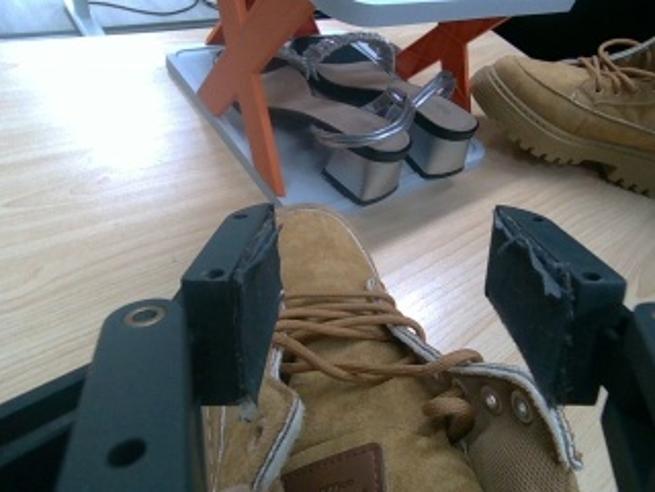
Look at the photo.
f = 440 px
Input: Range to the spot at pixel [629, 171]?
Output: 0.465 meters
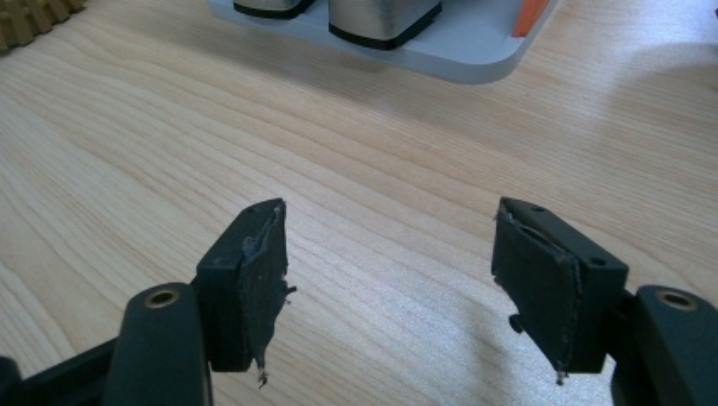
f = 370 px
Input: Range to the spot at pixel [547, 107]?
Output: 0.177 meters
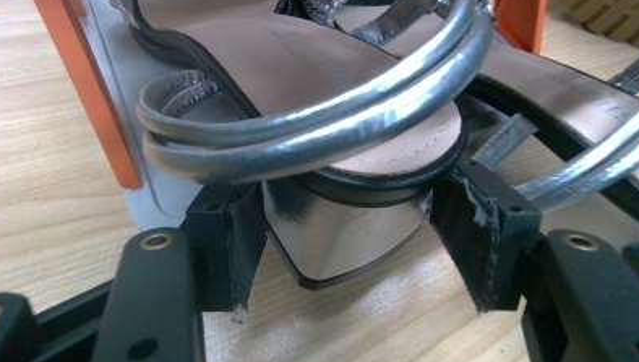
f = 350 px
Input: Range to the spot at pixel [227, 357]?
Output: 0.119 meters
